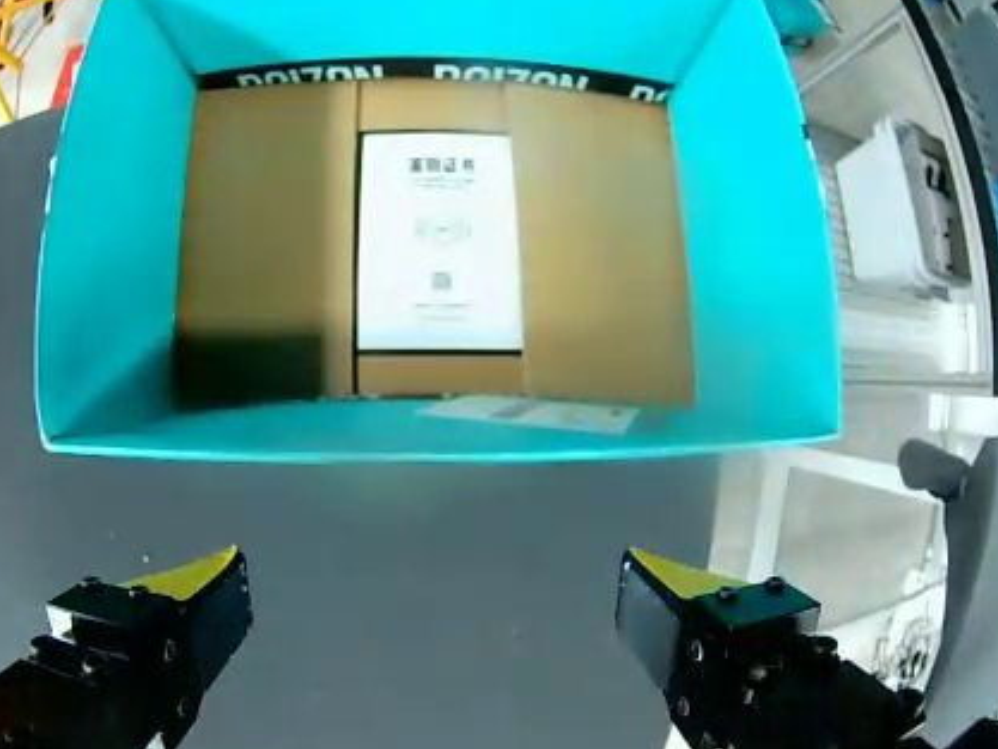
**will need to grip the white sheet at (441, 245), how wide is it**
0.114 m

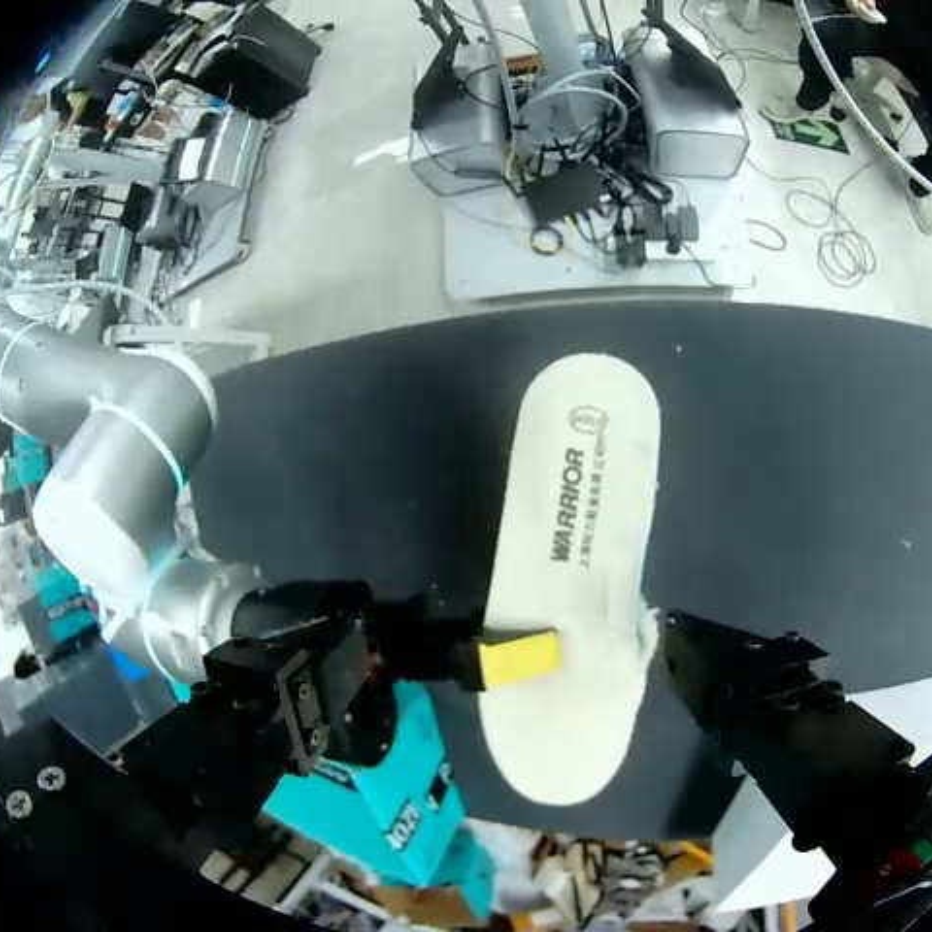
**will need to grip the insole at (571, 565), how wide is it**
0.069 m

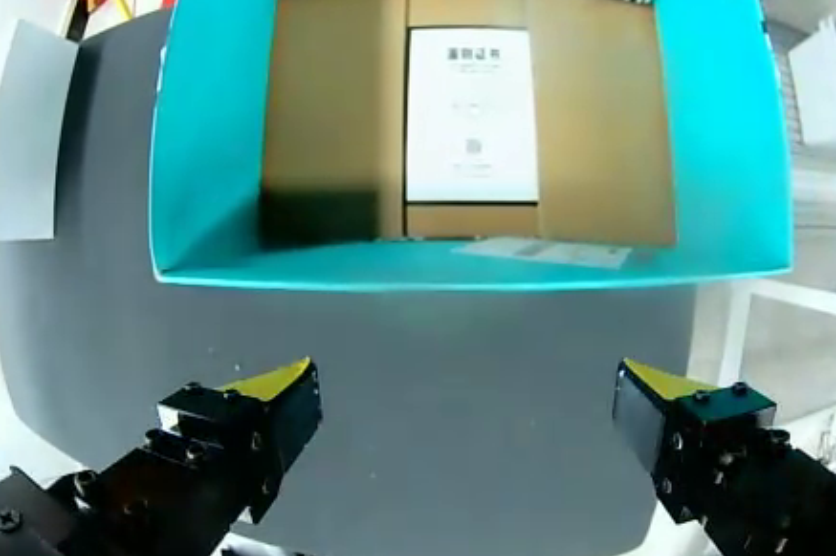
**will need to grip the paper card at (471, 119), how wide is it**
0.114 m

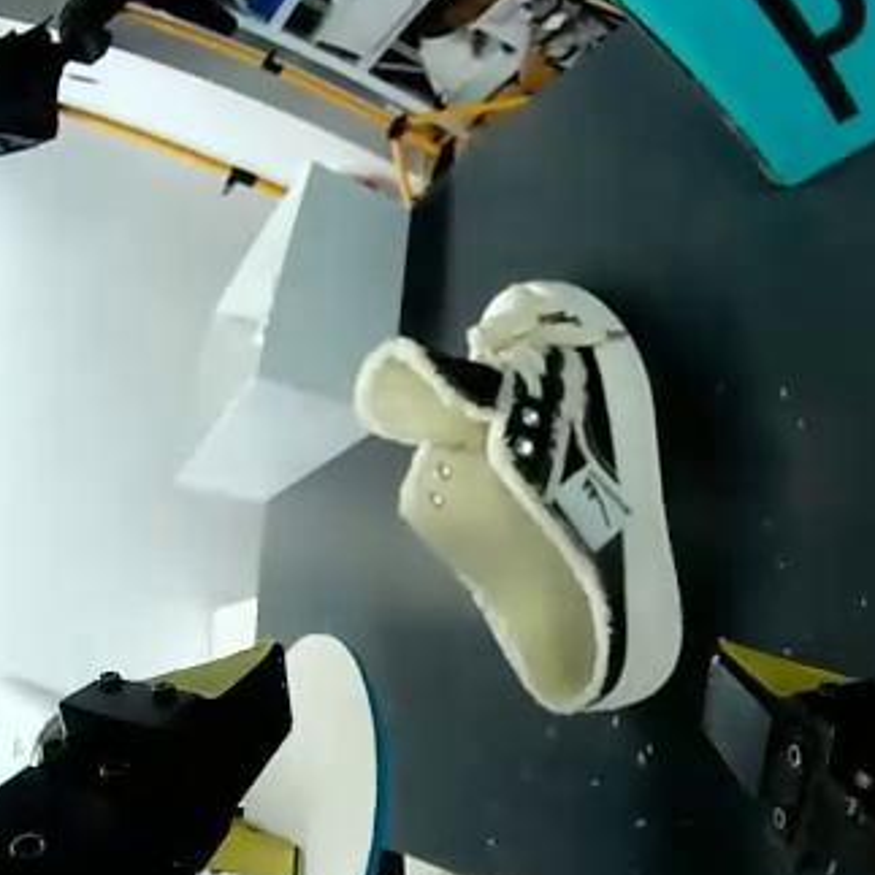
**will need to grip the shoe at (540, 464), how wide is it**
0.126 m

